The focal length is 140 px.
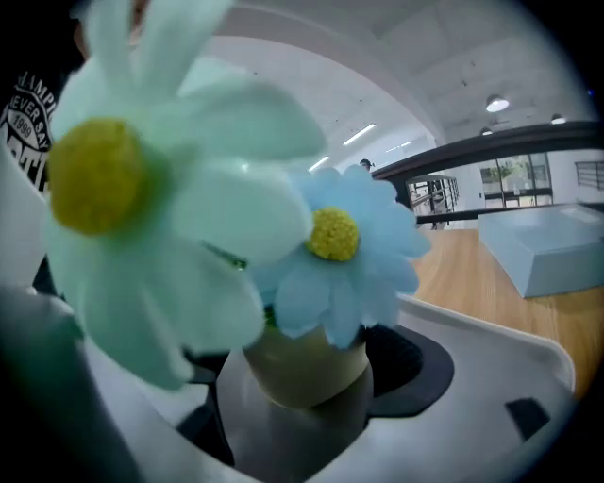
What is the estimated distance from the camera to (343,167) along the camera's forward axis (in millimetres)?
4856

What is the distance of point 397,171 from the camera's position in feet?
1.476
